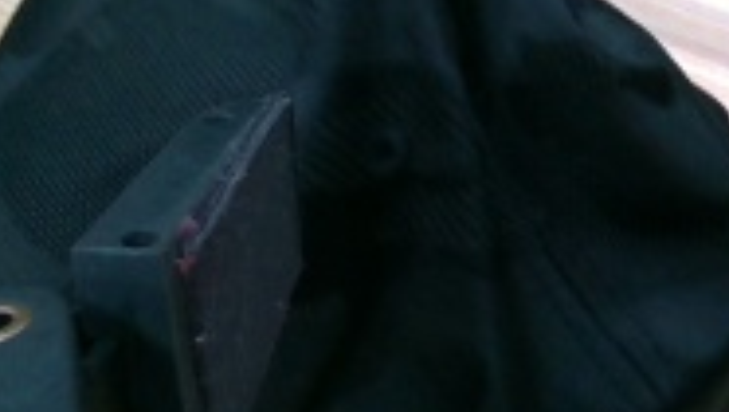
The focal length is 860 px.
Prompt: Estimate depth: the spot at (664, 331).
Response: Roughly 139 mm.

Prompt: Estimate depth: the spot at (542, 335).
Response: Roughly 139 mm.

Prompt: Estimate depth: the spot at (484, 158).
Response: Roughly 133 mm.

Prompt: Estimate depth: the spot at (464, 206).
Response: Roughly 129 mm.

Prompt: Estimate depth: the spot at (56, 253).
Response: Roughly 154 mm.

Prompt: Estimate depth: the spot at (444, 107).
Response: Roughly 129 mm.

